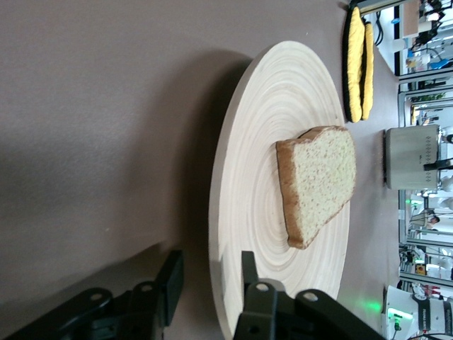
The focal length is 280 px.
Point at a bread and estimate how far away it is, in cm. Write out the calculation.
Position in the image: (316, 162)
Endpoints: (313, 128), (323, 226)
Span in pixels = sqrt((323 - 313)^2 + (226 - 128)^2) = 99 px
Physical span ≈ 11.3 cm
Distance = focal length * physical span / span in pixels = 280 * 11.3 / 99 = 32.0 cm
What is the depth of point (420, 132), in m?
0.995
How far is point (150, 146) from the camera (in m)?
0.170
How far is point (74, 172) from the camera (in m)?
0.133
